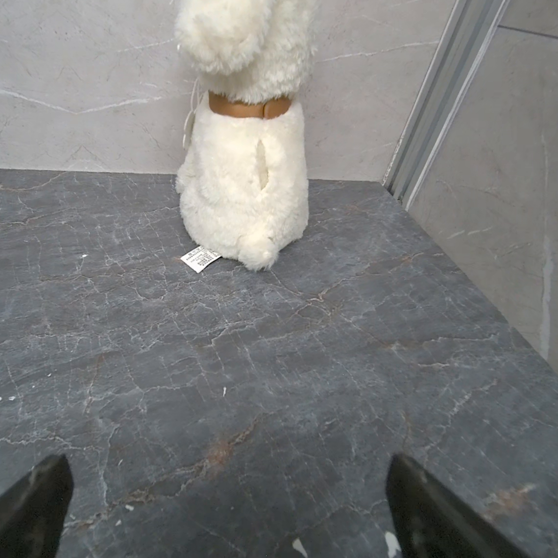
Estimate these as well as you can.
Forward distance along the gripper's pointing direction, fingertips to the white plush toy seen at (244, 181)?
Roughly 20.3 cm ahead of the tips.
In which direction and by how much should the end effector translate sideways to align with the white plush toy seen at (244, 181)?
For the white plush toy seen at (244, 181): 0.6 cm right.
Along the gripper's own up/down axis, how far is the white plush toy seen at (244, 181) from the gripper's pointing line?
3.8 cm up.
